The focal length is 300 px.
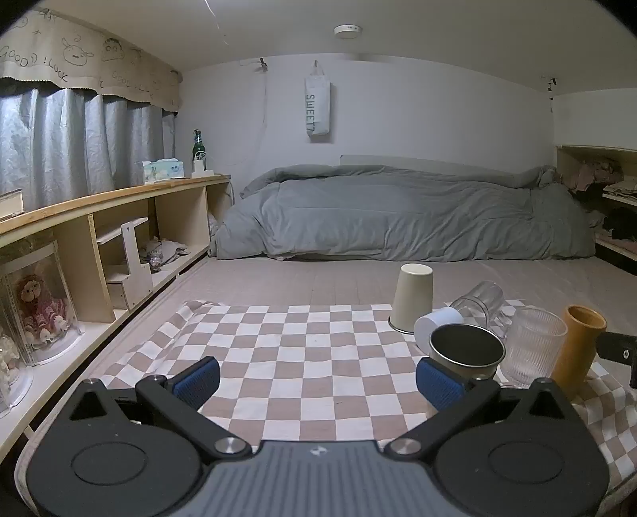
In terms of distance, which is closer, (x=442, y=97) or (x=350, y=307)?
(x=350, y=307)

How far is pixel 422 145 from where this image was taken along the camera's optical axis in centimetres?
132.3

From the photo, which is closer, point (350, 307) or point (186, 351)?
point (186, 351)

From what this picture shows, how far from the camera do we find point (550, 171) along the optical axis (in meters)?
1.230

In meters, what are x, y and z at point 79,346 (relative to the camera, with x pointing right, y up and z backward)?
(-0.487, -0.115, -0.459)

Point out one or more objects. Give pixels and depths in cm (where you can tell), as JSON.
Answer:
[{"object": "ribbed goblet", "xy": [533, 346], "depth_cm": 25.4}, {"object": "cream cup", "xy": [411, 299], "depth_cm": 47.6}, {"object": "checkered cloth", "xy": [303, 357], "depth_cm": 43.5}, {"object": "grey duvet", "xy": [398, 215], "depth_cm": 112.2}, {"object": "bottle", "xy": [198, 150], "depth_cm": 127.5}, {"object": "clear glass", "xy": [479, 303]}]

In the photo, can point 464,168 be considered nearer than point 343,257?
No

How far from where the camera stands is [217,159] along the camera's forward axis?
4.457 feet

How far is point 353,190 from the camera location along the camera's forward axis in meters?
1.202

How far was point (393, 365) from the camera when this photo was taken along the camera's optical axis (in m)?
0.407

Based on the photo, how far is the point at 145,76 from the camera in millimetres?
879

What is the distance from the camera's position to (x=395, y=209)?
113.7 centimetres

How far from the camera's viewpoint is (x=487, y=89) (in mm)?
1153

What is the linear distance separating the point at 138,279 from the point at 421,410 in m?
0.688

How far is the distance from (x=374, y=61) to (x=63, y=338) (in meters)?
1.653

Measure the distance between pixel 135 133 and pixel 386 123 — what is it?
118.3 centimetres

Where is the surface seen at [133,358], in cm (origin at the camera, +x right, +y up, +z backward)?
(-32.2, -11.9, -43.9)

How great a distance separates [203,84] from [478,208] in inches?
59.01
